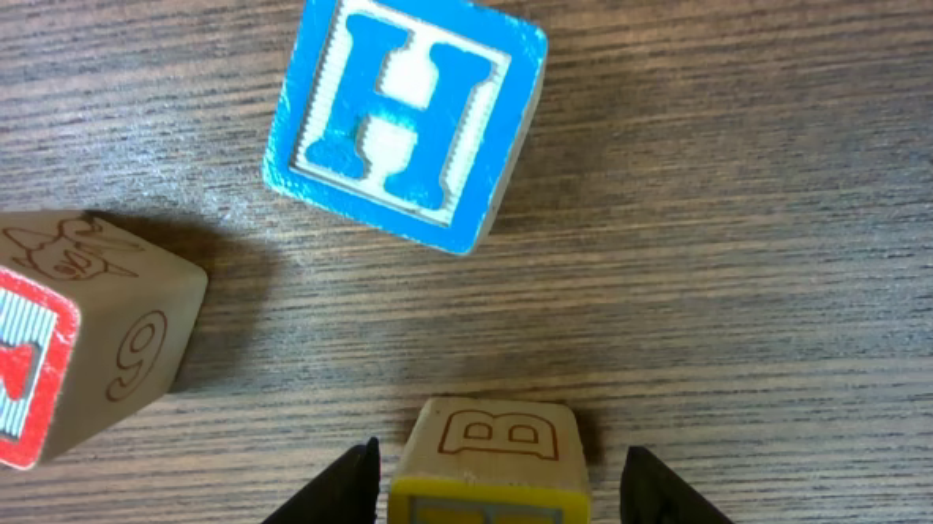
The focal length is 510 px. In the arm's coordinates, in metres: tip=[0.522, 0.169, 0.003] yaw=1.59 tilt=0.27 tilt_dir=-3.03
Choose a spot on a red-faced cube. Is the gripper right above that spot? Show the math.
Red-faced cube: pixel (63, 338)
Going straight down, the gripper lands at: (499, 470)
Offset right in the image ≈ -0.064 m
Offset up in the image ≈ 0.028 m
Image right, in the arm's axes = (cos(yaw), sin(yaw)) = (cos(1.59), sin(1.59)) = (-0.019, 1.000)
Image up, in the arm's axes = (-sin(yaw), cos(yaw)) = (-1.000, -0.019)
Move = offset right × image right + offset up × image up = -0.064 × (-0.019, 1.000) + 0.028 × (-1.000, -0.019) = (-0.027, -0.065) m
Target = tip + move = (0.522, 0.169) + (-0.027, -0.065) = (0.495, 0.104) m
Distance to move = √((-0.027)² + (-0.065)²) = 0.070 m
Lined up (within 0.02 m)? 0.070 ≥ 0.02, so no
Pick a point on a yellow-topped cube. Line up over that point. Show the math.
Yellow-topped cube: pixel (491, 480)
Going straight down, the gripper lands at: (499, 470)
Offset right in the image ≈ -0.001 m
Offset up in the image ≈ 0.006 m
Image right, in the arm's axes = (cos(yaw), sin(yaw)) = (cos(1.59), sin(1.59)) = (-0.019, 1.000)
Image up, in the arm's axes = (-sin(yaw), cos(yaw)) = (-1.000, -0.019)
Move = offset right × image right + offset up × image up = -0.001 × (-0.019, 1.000) + 0.006 × (-1.000, -0.019) = (-0.006, -0.001) m
Target = tip + move = (0.522, 0.169) + (-0.006, -0.001) = (0.516, 0.168) m
Distance to move = √((-0.006)² + (-0.001)²) = 0.006 m
Already lined up (within 0.02 m)? 0.006 < 0.02, so yes
